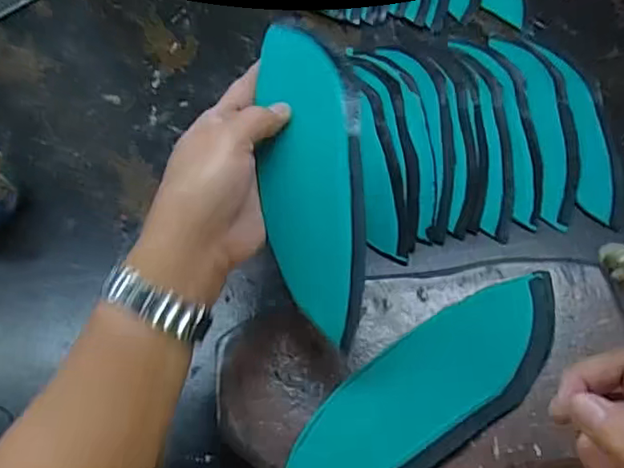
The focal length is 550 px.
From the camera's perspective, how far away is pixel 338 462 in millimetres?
317

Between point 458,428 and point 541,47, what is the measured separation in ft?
1.260

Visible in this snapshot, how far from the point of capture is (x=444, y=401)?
13.12 inches

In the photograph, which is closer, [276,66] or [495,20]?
[276,66]

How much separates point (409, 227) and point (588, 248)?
134mm

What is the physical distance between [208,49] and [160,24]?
0.229ft

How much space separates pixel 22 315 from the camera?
1.380 ft

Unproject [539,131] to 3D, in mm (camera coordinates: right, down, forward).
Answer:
(192, -87, 463)

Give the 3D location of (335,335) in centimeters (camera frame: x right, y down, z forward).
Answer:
(1.3, 5.7, 31.1)

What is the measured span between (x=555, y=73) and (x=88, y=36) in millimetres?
467

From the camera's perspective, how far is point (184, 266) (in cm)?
27.9

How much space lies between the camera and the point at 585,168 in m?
0.446

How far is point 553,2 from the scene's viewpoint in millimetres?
569

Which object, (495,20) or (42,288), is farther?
(495,20)

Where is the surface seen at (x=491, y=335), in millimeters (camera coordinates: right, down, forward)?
(115, 65, 353)

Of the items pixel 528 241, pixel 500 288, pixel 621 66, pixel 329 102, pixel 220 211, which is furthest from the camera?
pixel 621 66

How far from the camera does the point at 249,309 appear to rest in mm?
399

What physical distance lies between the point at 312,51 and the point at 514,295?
0.209 meters

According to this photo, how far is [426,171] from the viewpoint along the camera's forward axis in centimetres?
44.3

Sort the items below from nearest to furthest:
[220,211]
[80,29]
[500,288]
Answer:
1. [220,211]
2. [500,288]
3. [80,29]

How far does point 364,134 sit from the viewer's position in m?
0.460

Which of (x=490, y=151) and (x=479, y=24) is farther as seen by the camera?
(x=479, y=24)

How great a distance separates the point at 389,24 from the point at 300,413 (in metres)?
0.405
